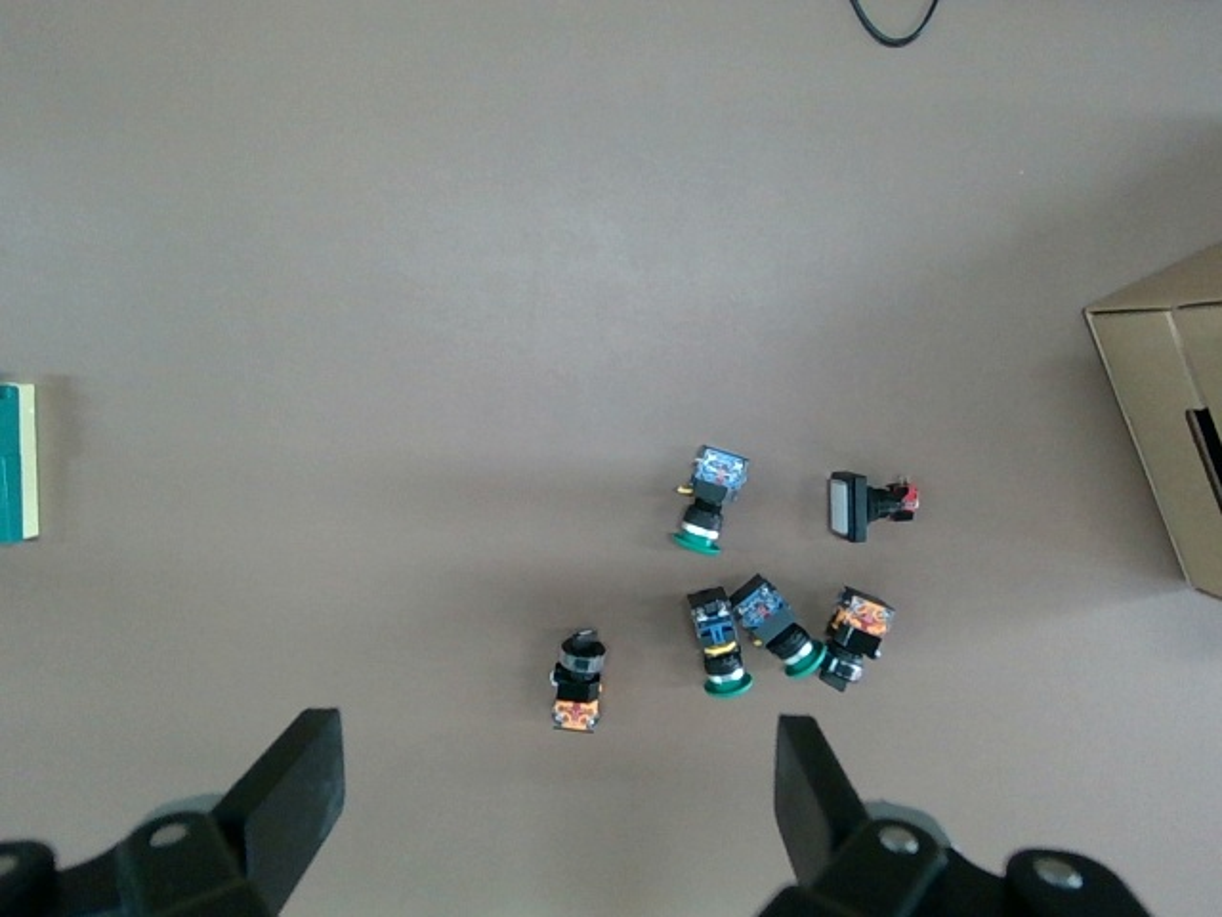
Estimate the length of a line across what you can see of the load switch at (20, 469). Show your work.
Physical size ≈ 12.1 cm
Edges: (20, 383), (20, 541)
Size in pixels = 541 - 383 = 158 px
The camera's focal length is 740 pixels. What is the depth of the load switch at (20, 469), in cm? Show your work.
Distance from the camera = focal length × physical size / size in pixels = 740 × 12.1 / 158 = 56.7 cm
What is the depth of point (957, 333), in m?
0.562
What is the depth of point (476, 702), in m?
0.600
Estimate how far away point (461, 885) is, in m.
0.622
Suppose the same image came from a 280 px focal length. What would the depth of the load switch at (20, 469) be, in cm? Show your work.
Distance from the camera = focal length × physical size / size in pixels = 280 × 12.1 / 158 = 21.4 cm
